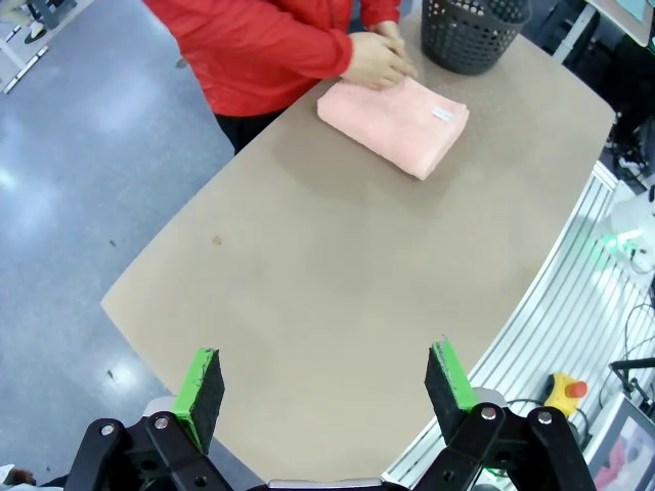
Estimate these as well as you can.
Q1. Can you tell how far pixel (x=596, y=49) is from the camera in m? Tell me briefly.
A1. The camera is 2.015 m from pixel (x=596, y=49).

Q2. Can you tell how far pixel (x=551, y=362) is from the camera in m? Tell me briefly.
A2. The camera is 0.724 m from pixel (x=551, y=362).

Q3. Can you tell how far pixel (x=155, y=54) is from the camera in m? Tell me briefly.
A3. The camera is 1.916 m from pixel (x=155, y=54).

Q4. Can you tell how far pixel (x=391, y=447) is from the camera in m? Tell me briefly.
A4. The camera is 0.565 m from pixel (x=391, y=447).

